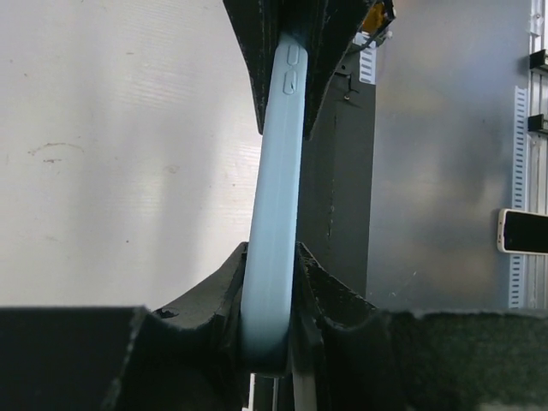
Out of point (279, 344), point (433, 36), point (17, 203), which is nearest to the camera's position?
point (279, 344)

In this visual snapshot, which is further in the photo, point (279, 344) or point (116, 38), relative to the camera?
point (116, 38)

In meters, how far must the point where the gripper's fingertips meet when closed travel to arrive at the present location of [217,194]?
0.263

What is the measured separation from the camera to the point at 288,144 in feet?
0.359

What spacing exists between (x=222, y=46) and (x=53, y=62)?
7.17 inches

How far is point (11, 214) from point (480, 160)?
679mm

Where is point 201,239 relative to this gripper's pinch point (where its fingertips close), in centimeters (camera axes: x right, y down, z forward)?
(-8.5, 1.8, 24.3)

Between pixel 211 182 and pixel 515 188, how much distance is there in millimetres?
569

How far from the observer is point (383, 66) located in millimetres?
505

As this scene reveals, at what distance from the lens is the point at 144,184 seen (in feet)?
1.213

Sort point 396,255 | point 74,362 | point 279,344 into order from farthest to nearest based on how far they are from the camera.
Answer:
point 396,255 > point 279,344 > point 74,362

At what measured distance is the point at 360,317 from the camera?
69 mm

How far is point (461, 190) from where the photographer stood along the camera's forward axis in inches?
22.22

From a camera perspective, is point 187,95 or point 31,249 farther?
point 187,95

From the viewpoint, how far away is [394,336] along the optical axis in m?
0.032

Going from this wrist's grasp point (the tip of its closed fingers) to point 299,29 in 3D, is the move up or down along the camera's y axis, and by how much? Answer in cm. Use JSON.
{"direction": "up", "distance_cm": 8.7}

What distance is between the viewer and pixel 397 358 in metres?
0.031

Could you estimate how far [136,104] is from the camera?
36.8cm

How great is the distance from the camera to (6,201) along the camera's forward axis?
32.0 centimetres

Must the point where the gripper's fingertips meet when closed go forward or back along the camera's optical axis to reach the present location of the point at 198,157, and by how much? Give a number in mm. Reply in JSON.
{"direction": "forward", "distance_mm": 244}

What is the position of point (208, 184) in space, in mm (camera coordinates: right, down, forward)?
(-78, -29, 397)

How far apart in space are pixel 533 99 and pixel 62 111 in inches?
31.18

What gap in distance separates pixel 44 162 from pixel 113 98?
0.096 m

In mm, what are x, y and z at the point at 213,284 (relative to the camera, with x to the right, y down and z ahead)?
(-17, 21, 94)

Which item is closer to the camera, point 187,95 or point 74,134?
point 74,134

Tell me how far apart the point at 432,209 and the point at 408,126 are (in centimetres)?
13.9

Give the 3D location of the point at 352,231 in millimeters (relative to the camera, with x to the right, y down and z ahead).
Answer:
(110, 32, 475)
